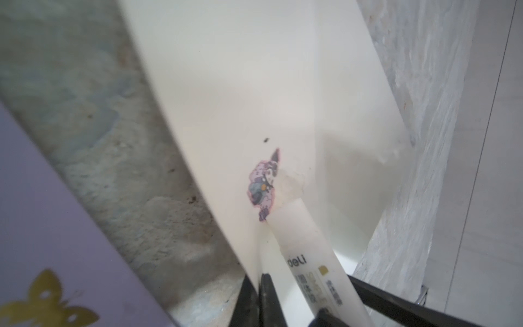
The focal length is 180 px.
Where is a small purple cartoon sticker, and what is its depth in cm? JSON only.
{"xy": [260, 192], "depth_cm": 10.6}
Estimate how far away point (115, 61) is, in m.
0.063
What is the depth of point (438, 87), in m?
0.296
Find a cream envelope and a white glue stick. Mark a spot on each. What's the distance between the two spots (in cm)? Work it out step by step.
Cream envelope: at (318, 145), depth ≈ 12.7 cm
White glue stick: at (325, 285), depth ≈ 8.5 cm
Offset across the image ≈ 6.8 cm
Depth offset = 12.7 − 8.5 = 4.2 cm
Distance = √(offset across the image² + depth offset²) = √(6.8² + 4.2²) = 8.0 cm
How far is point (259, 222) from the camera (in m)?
0.110
